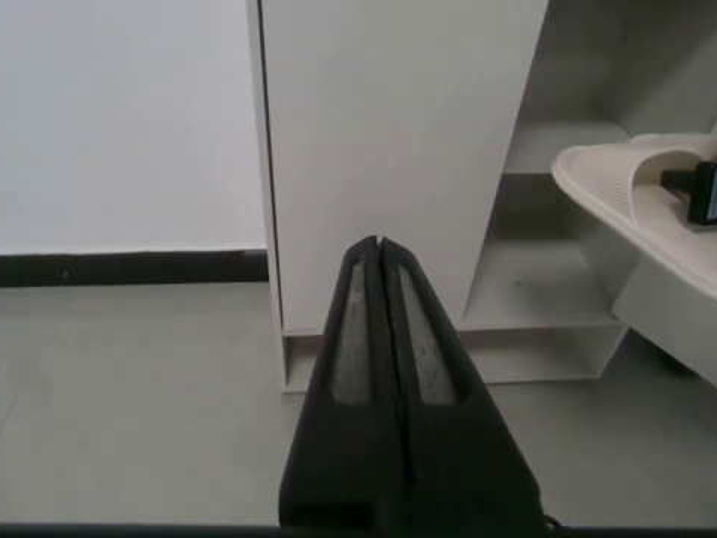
From the lens, the point at column 589, row 41 is about 53.5 centimeters away.
The distance from the camera to the point at column 619, row 467 is 52.5 centimeters.
The z-distance from the camera to the point at column 205, row 141 is 55.0 centimeters.
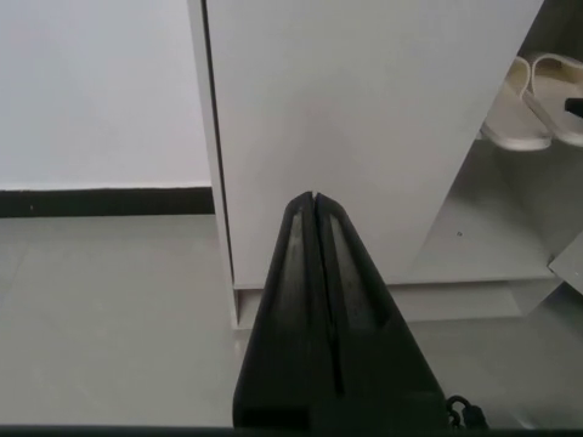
From the lens, the point at column 85, row 74 is about 42.8 centimeters away.
The distance from the camera to the point at column 460, row 61 is 23.9 centimeters.
The z-distance from the camera to the point at column 129, row 392 is 43.5 centimeters.
